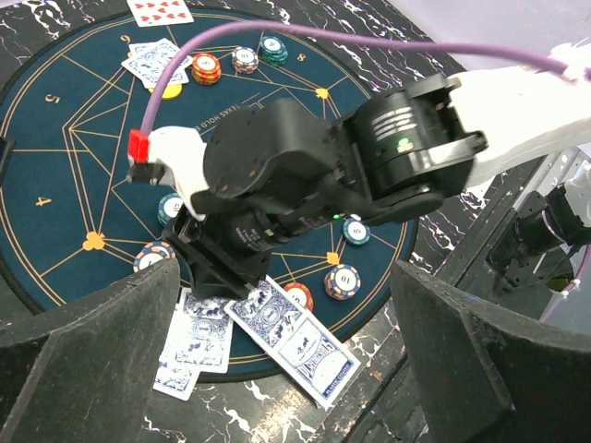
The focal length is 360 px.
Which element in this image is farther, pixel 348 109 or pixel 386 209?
pixel 348 109

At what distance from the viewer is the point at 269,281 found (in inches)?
16.61

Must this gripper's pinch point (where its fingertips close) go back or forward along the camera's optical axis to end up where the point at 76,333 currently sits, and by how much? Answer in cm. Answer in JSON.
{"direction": "back", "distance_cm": 7.0}

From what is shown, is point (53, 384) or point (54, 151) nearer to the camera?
point (53, 384)

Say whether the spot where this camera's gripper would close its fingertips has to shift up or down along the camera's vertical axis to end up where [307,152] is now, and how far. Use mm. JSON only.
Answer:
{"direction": "up", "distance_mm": 58}

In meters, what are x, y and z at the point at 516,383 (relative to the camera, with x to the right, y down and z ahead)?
(0.043, 0.030, 0.068)

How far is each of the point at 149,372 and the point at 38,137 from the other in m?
0.447

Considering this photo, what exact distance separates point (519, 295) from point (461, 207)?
0.526 ft

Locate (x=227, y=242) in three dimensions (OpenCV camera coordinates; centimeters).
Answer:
(-5.1, 1.5, 30.5)

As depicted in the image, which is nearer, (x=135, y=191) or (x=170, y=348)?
(x=170, y=348)

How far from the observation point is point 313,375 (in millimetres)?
400

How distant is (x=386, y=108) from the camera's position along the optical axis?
235 millimetres

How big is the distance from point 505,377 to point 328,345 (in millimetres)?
357

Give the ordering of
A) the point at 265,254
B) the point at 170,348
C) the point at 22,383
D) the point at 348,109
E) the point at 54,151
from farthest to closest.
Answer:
the point at 348,109
the point at 54,151
the point at 170,348
the point at 265,254
the point at 22,383

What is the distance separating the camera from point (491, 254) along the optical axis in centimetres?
56.4

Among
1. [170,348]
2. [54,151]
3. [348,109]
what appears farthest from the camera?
[348,109]

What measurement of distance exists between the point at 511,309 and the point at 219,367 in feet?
1.419

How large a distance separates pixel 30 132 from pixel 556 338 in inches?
21.49

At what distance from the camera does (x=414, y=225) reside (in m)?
0.542

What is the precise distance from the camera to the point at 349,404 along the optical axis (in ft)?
1.391

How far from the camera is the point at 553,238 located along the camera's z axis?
1.743ft

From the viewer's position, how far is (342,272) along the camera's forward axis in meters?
0.453

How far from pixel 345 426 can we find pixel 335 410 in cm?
2.2

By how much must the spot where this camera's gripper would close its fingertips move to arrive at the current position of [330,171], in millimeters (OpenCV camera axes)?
(28, -51, 75)

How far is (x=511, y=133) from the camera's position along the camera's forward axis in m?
0.211

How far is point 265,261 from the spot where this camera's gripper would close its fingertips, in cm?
19.6

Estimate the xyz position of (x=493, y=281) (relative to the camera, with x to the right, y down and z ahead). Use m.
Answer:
(0.313, 0.086, 0.548)
